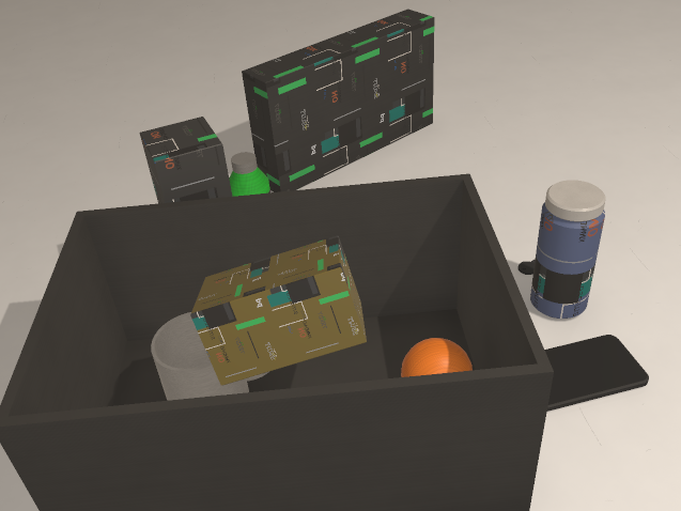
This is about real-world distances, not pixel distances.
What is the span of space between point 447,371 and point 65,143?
82.9 cm

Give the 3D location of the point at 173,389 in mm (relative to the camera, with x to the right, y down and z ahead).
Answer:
(-150, 121, 634)

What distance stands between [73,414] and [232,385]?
0.628 feet

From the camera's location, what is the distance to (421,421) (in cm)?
50.0

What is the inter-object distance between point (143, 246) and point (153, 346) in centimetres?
11.2

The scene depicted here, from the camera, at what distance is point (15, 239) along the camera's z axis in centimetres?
94.7

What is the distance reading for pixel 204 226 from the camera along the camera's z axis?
2.257 feet

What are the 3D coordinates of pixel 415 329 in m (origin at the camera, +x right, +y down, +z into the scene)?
(0.080, 0.080, 0.757)

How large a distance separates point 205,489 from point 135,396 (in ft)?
0.69

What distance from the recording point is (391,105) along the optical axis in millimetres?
1049

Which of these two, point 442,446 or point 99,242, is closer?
point 442,446

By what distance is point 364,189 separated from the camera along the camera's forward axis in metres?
0.68

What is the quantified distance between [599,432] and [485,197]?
0.40 metres

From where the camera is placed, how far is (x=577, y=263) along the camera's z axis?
27.82 inches

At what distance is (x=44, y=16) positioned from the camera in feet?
5.54

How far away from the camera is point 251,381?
714mm

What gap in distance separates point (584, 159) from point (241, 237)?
55.9 cm

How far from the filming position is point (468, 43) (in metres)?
1.38

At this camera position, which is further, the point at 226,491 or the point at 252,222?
the point at 252,222

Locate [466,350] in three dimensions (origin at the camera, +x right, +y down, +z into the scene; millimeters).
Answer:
(130, 98, 729)
